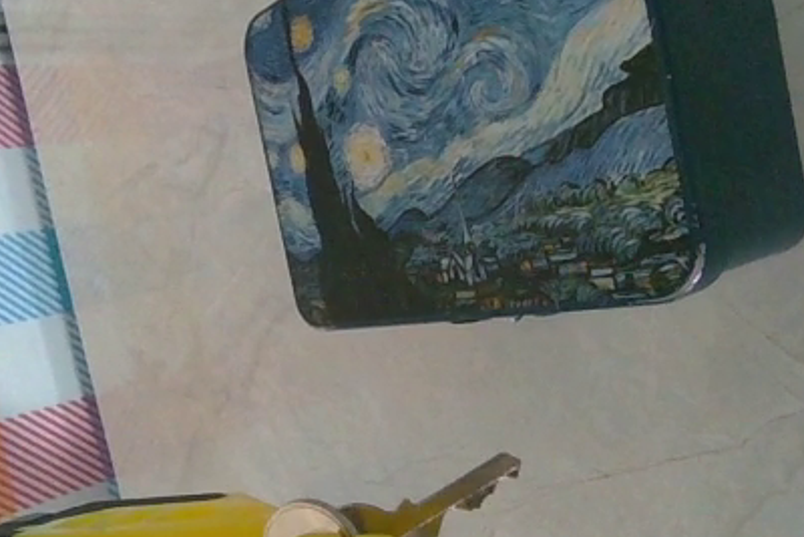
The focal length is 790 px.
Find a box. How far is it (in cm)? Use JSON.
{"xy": [525, 101], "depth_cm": 22.3}
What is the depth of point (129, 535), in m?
0.129
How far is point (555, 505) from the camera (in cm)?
33.6
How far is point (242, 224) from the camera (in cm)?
48.8
